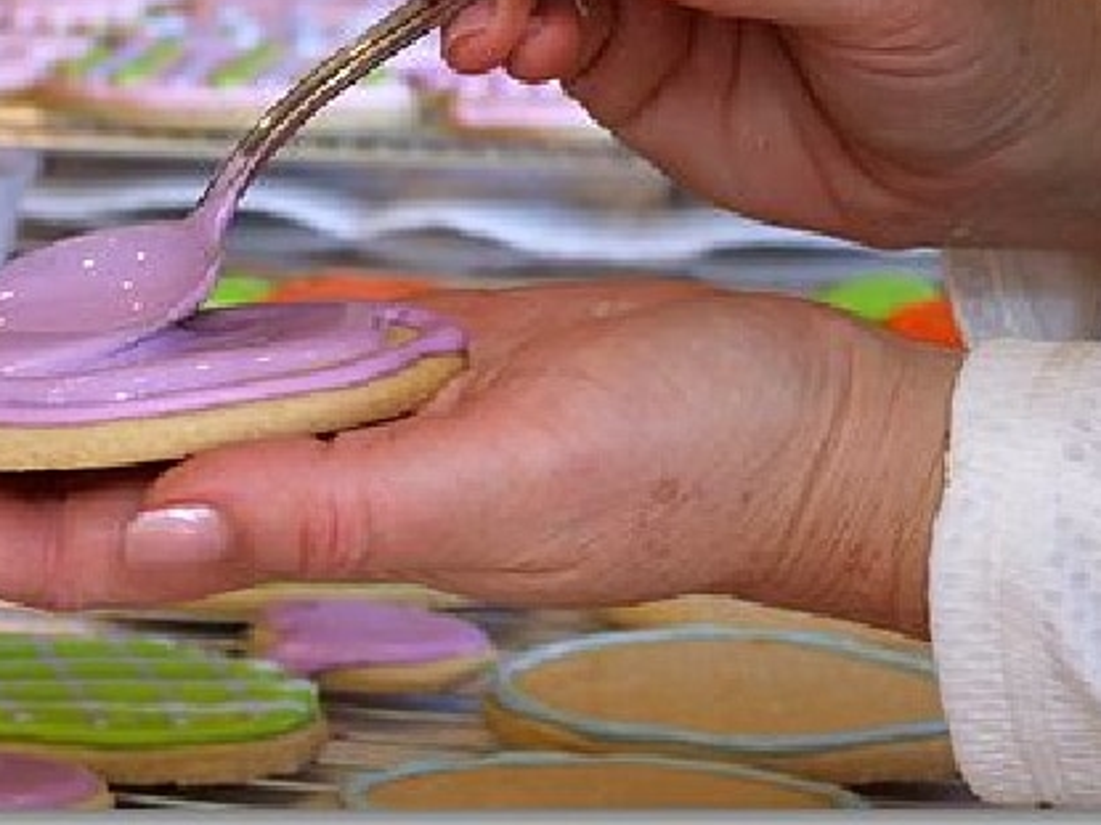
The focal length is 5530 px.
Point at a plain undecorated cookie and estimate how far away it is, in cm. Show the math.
Location: (584, 783)
Endpoints: (346, 783), (866, 805)
Apparent size = √((866 - 346)² + (805 - 783)²) = 520 px
True size ≈ 8.8 cm
Depth = focal length × true size / apparent size = 5530 × 8.8 / 520 = 93.6 cm
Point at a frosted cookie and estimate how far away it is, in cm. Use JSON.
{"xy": [131, 393], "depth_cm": 84.9}
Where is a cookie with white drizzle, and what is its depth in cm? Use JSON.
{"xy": [75, 706], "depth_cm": 95.6}
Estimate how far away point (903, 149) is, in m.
0.946
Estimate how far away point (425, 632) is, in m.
0.994
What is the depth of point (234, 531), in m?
0.791
